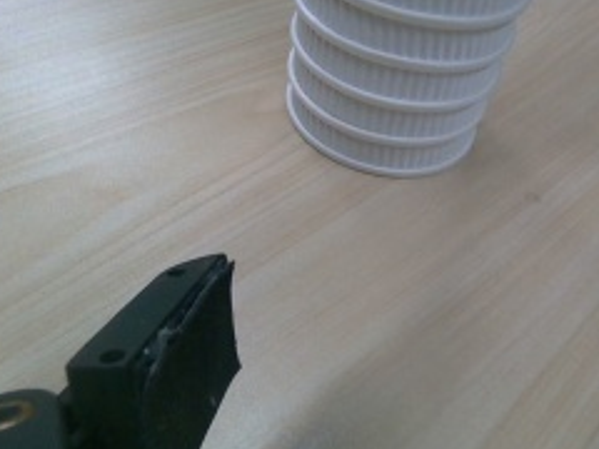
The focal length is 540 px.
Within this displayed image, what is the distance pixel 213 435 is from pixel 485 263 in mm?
102

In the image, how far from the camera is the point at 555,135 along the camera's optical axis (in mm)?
227

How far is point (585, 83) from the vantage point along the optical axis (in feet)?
0.840

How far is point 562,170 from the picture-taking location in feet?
0.698

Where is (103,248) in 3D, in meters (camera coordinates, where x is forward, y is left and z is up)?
(0.173, 0.058, -0.007)

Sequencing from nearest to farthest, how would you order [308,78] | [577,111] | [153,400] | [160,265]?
[153,400] < [160,265] < [308,78] < [577,111]

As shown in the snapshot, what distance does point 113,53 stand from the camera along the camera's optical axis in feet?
0.774

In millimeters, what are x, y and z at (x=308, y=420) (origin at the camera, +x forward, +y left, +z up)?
(141, -3, -51)

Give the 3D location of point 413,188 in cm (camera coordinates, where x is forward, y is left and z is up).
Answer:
(19.9, -4.3, 1.3)

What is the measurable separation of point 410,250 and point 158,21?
15.9cm

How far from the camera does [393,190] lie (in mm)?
198

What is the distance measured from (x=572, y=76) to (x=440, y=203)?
0.126m

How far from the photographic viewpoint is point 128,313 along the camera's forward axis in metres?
0.078

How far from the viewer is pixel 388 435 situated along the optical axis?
5.46 inches

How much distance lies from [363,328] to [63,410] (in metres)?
0.104

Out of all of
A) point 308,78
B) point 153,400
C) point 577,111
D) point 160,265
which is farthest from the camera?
point 577,111

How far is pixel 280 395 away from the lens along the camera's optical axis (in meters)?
0.145

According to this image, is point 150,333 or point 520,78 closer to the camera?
point 150,333

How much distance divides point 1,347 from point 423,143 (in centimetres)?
14.0

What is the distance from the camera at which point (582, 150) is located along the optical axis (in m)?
0.222

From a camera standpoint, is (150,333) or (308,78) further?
(308,78)
